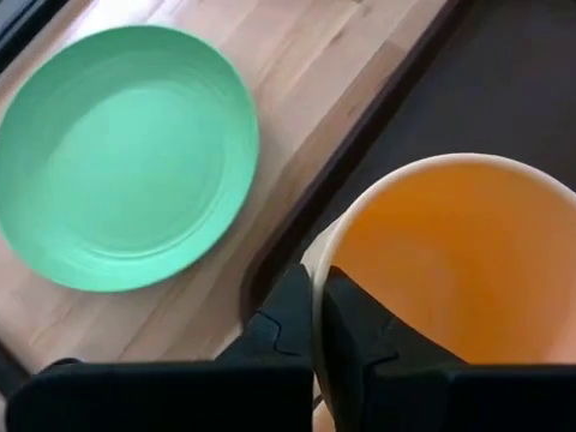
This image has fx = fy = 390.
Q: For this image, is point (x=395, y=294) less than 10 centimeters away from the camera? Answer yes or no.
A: no
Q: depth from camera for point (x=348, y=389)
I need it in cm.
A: 7.4
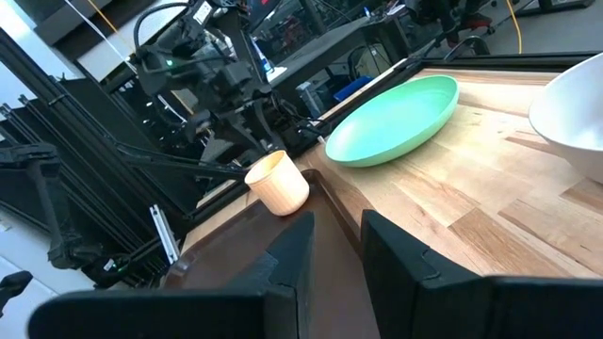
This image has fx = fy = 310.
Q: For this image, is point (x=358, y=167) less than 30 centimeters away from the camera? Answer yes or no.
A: no
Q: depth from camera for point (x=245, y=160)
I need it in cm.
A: 106.2
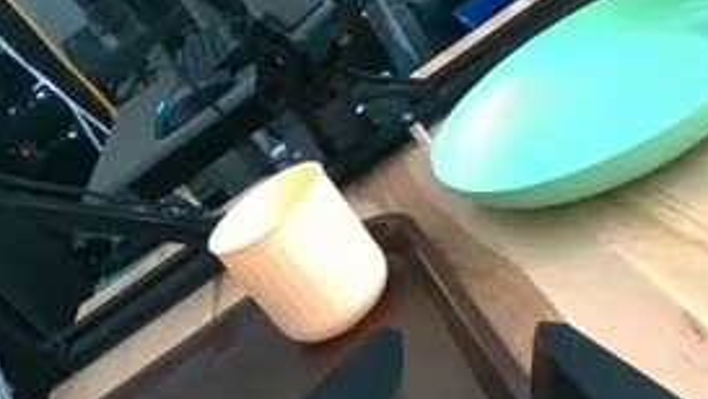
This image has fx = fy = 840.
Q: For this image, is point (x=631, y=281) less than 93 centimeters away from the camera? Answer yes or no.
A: yes
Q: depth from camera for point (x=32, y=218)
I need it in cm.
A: 80.8
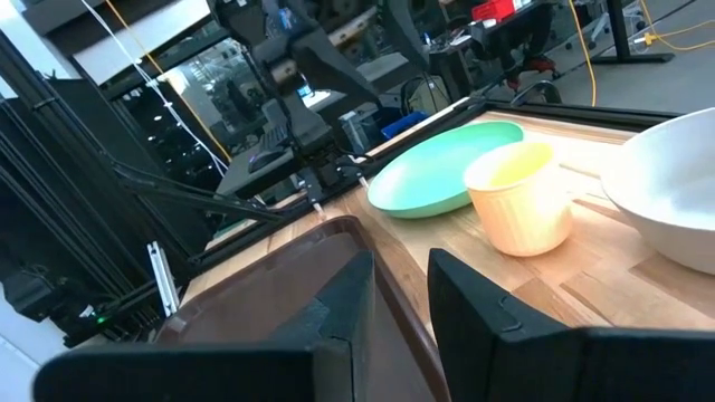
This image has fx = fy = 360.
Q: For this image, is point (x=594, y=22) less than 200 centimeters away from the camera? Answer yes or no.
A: no
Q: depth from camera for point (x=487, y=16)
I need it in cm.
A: 243.2
